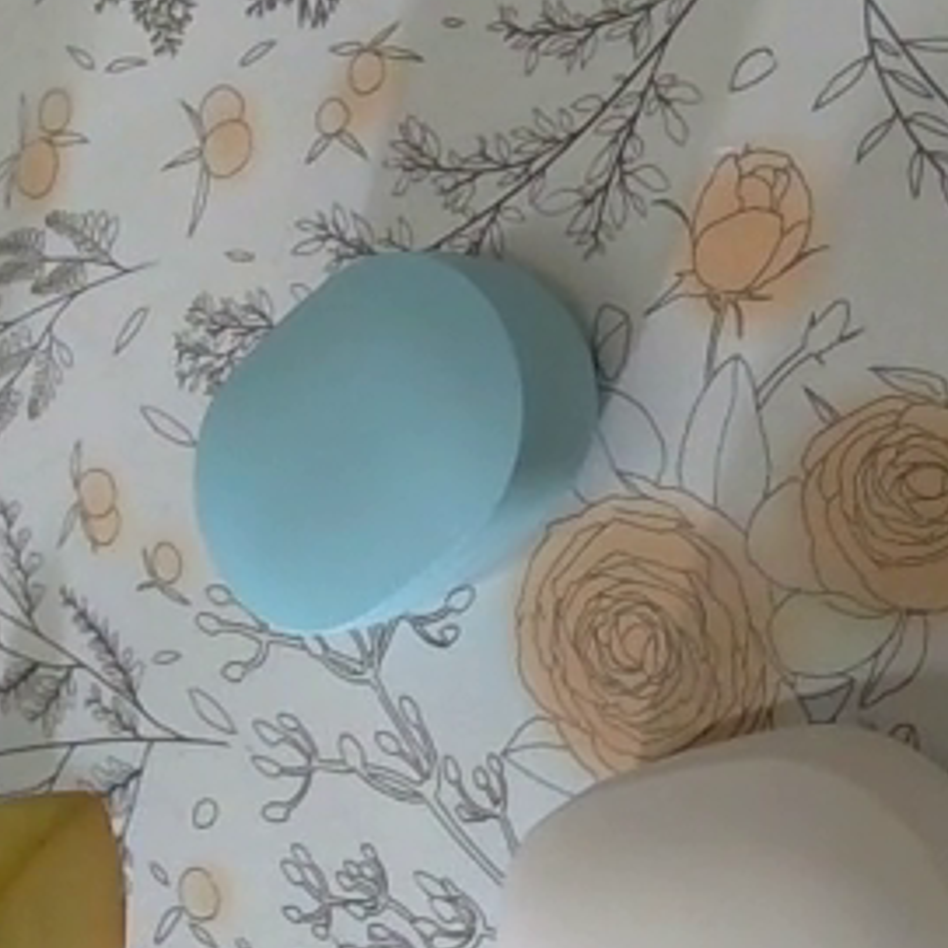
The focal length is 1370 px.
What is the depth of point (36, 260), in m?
0.25
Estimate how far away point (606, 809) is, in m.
0.16
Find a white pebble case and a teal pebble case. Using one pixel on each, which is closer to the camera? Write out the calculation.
White pebble case: pixel (746, 932), depth ≈ 14.7 cm
Teal pebble case: pixel (397, 435), depth ≈ 17.2 cm
Compare the depths: 14.7 < 17.2
Closer: white pebble case
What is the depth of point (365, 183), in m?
0.21
